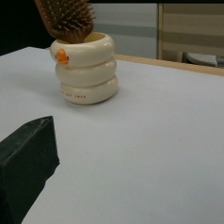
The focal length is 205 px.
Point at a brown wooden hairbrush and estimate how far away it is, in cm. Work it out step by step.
Pixel: (64, 17)
Edge pixels: (42, 20), (92, 20)
Apparent size = 92 - 42 = 50 px
Real size: about 7.7 cm
Depth = focal length * real size / apparent size = 205 * 7.7 / 50 = 31.6 cm
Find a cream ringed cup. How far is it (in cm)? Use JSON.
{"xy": [85, 70], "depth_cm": 30.8}
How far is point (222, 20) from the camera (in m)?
1.254
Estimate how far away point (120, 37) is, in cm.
165.2
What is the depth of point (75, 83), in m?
0.315
